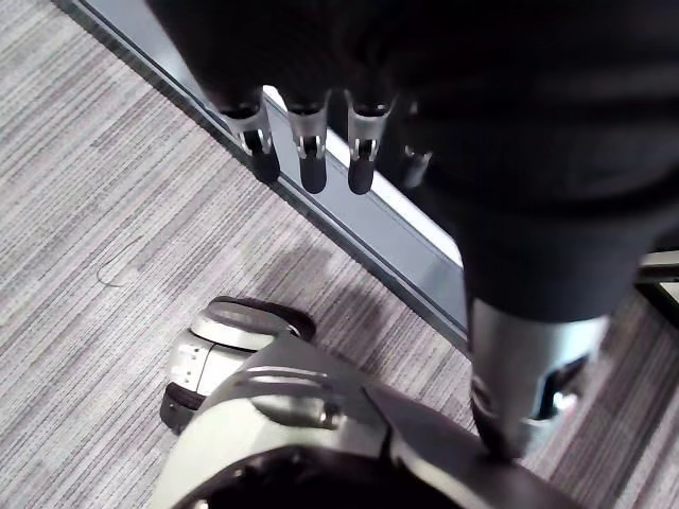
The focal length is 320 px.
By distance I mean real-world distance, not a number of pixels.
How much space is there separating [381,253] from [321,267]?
155 millimetres

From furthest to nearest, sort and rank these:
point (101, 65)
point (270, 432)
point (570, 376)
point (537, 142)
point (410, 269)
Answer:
point (101, 65), point (410, 269), point (270, 432), point (570, 376), point (537, 142)

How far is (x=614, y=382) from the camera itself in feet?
2.18

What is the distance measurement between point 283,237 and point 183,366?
0.871 ft

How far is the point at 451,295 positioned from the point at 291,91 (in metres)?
0.42

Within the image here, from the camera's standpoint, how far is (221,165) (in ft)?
1.84

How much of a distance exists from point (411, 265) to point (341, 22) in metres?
0.41

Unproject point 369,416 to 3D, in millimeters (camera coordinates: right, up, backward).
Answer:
(9, -66, -139)

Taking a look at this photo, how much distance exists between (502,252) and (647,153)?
2.8 cm

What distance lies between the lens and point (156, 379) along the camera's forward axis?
0.51 metres

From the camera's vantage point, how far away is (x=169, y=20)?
70mm

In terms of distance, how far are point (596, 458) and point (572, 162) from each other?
33.15 inches

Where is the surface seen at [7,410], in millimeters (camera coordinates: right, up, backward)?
(-511, -221, -470)

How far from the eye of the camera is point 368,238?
456 mm

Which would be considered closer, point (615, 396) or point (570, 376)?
point (570, 376)

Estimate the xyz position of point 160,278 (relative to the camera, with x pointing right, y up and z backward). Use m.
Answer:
(-0.310, -0.024, -0.528)

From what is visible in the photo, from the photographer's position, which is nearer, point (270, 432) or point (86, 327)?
point (270, 432)

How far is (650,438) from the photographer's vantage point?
2.181 ft

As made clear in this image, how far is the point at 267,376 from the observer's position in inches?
6.91

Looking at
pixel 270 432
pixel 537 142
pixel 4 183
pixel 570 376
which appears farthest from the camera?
pixel 4 183

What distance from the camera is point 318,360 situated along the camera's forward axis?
0.689 ft

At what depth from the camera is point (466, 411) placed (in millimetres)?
598

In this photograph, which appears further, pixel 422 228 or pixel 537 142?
pixel 422 228
